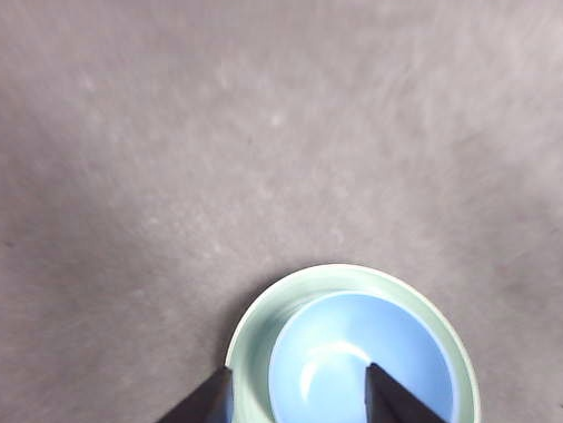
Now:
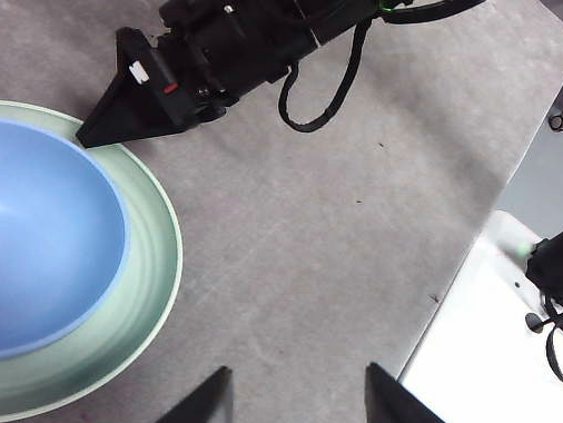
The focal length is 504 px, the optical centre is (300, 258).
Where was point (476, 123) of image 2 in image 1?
out of view
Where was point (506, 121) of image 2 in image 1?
out of view
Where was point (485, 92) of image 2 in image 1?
out of view
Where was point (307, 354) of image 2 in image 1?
out of view
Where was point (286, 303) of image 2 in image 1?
out of view
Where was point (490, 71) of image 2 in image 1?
out of view
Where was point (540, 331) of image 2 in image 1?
out of view
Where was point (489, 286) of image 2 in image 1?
out of view
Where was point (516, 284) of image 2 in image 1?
out of view
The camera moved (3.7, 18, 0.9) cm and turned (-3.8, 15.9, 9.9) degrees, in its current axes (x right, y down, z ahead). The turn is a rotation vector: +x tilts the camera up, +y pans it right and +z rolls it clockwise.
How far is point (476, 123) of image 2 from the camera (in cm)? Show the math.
Match in image 1: out of view, so can't triangulate
Estimated depth ≈ 57.6 cm
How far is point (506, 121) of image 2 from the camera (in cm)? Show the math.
Match in image 1: out of view, so can't triangulate
Estimated depth ≈ 60.3 cm
